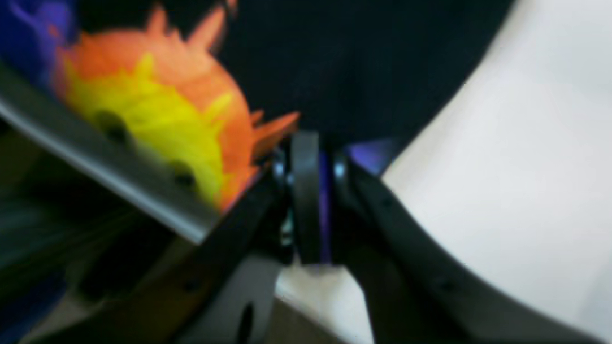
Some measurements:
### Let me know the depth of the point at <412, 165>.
Estimated at 0.216 m.

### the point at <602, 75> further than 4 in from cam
yes

